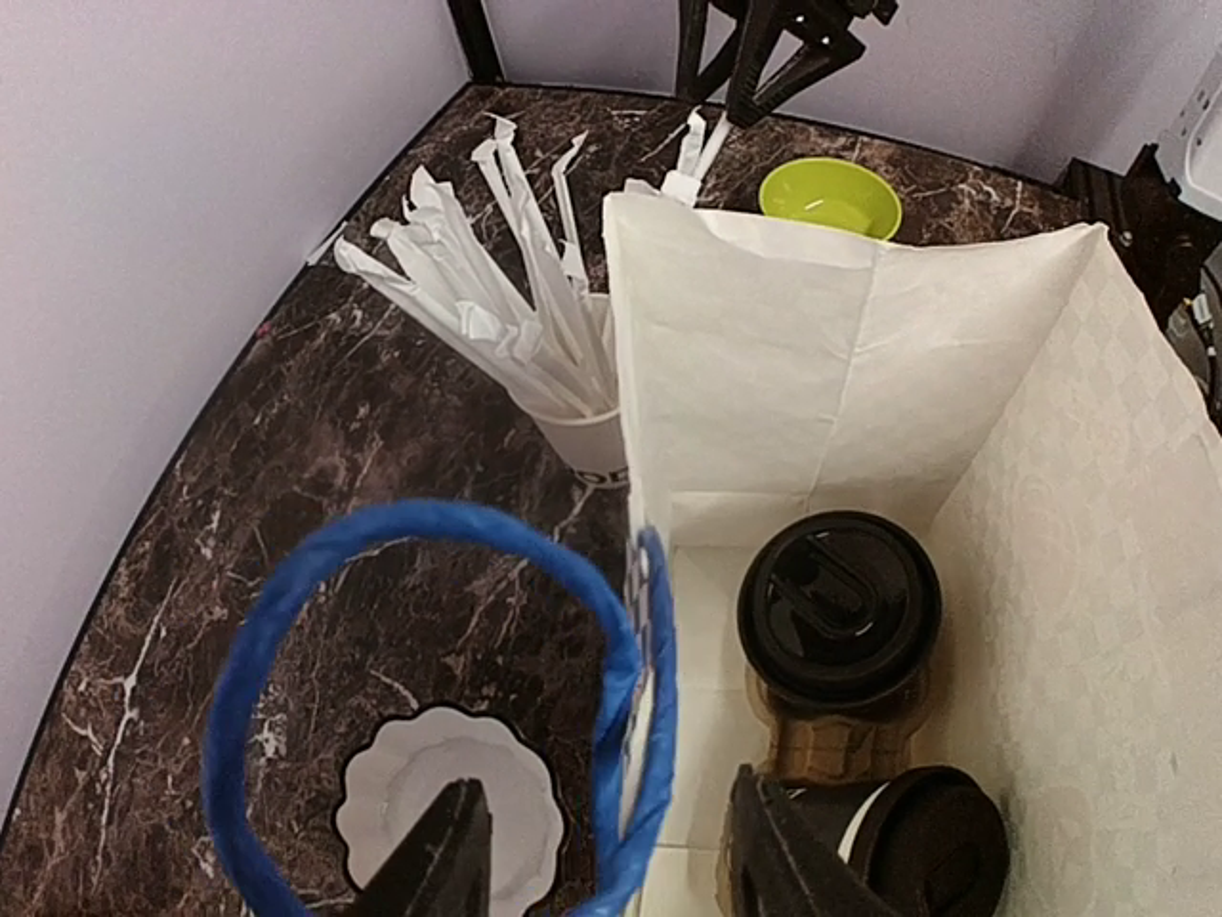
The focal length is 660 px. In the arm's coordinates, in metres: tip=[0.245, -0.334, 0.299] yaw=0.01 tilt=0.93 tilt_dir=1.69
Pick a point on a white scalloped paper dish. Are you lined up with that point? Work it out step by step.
White scalloped paper dish: at (405, 774)
Where the gripper would land if it went straight down: (681, 793)
Offset right in the image ≈ -0.162 m
Offset up in the image ≈ 0.009 m
Image right, in the arm's axes = (cos(yaw), sin(yaw)) = (cos(0.01), sin(0.01)) = (1.000, 0.010)
Image up, in the arm's axes = (-sin(yaw), cos(yaw)) = (-0.010, 1.000)
Move = offset right * image right + offset up * image up = -0.162 * (1.000, 0.010) + 0.009 * (-0.010, 1.000) = (-0.162, 0.007) m
Target = tip + move = (0.245, -0.334) + (-0.162, 0.007) = (0.083, -0.327) m
Length of the move = sqrt((-0.162)^2 + 0.007^2) = 0.162 m
Lined up (within 0.02 m)? 0.162 >= 0.02, so no
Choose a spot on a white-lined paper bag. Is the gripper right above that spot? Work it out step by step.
White-lined paper bag: at (764, 365)
Where the gripper would land if it went straight down: (681, 793)
Offset right in the image ≈ 0.043 m
Offset up in the image ≈ 0.133 m
Image right, in the arm's axes = (cos(yaw), sin(yaw)) = (cos(0.01), sin(0.01)) = (1.000, 0.010)
Image up, in the arm's axes = (-sin(yaw), cos(yaw)) = (-0.010, 1.000)
Move = offset right * image right + offset up * image up = 0.043 * (1.000, 0.010) + 0.133 * (-0.010, 1.000) = (0.042, 0.133) m
Target = tip + move = (0.245, -0.334) + (0.042, 0.133) = (0.287, -0.201) m
Length of the move = sqrt(0.042^2 + 0.133^2) = 0.139 m
Lined up (within 0.02 m)? 0.139 >= 0.02, so no
